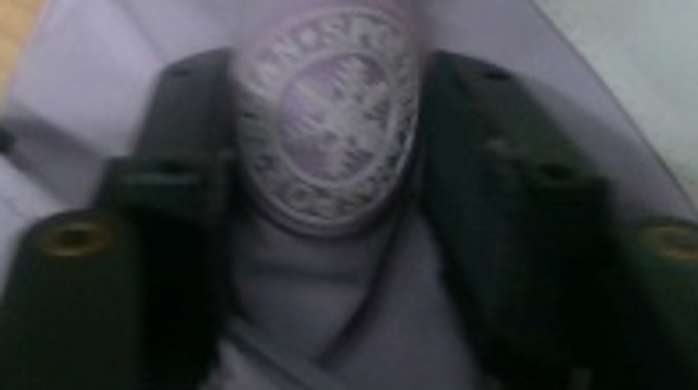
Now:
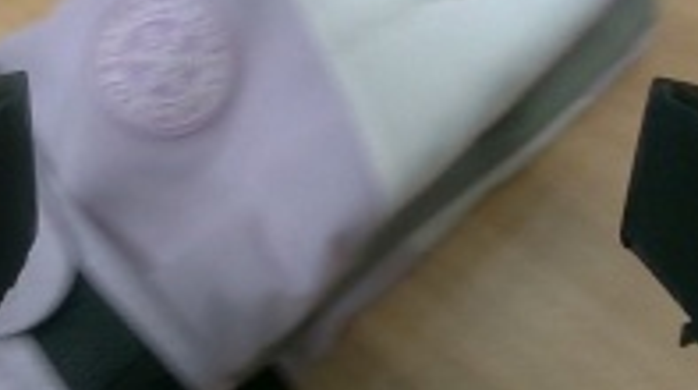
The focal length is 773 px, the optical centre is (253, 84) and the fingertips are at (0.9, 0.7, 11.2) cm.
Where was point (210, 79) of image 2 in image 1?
[397, 114]
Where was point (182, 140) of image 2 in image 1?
[382, 226]
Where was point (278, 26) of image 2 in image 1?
out of view
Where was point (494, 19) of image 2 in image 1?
out of view
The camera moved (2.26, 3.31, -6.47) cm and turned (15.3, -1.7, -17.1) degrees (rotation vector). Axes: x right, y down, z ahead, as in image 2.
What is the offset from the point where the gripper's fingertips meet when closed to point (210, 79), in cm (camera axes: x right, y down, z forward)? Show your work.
Same point in image 1: (397, 114)
Lens distortion: small
Corrected for the turn = (397, 114) rotated by (-15.3, 1.7, 17.1) degrees = (381, 374)
Shift in y = 374 - 79 = 295 px
Pixels from centre = 374 - 84 = 290 px
Depth = (focal length * move down - pixels from centre * move ahead) / shift = (773 * 3.31 - 290 * (-6.47)) / 295 = (2558.63 - (-1876.3)) / 295 = 4434.93 / 295 = 15.0 cm
Right of the camera = (x - centre x) * depth / focal length = (210 - 253) * 15.0 / 773 = -0.8 cm
Down from the camera = (y - centre y) * depth / focal length = (79 - 84) * 15.0 / 773 = -0.1 cm
From the fingertips = (right, down, depth) - fingertips = (-0.8, -0.1, 15.0) - (0.9, 0.7, 11.2) = (-1.7, -0.8, 3.8) cm
Between the fingers? no
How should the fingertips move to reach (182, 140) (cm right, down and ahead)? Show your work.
Same point in image 1: (382, 226)
Lens distortion: small
Corrected for the turn = (382, 226) rotated by (-15.3, 1.7, 17.1) degrees = (334, 495)
Shift in y = 495 - 140 = 355 px
Pixels from centre = 495 - 84 = 411 px
Depth = (focal length * move down - pixels from centre * move ahead) / shift = (773 * 3.31 - 411 * (-6.47)) / 355 = (2558.63 - (-2659.17)) / 355 = 5217.8 / 355 = 14.7 cm
Right of the camera = (x - centre x) * depth / focal length = (182 - 253) * 14.7 / 773 = -1.4 cm
Down from the camera = (y - centre y) * depth / focal length = (140 - 84) * 14.7 / 773 = 1.1 cm
From the fingertips = (right, down, depth) - fingertips = (-1.4, 1.1, 14.7) - (0.9, 0.7, 11.2) = (-2.3, 0.4, 3.5) cm
Between the fingers? no
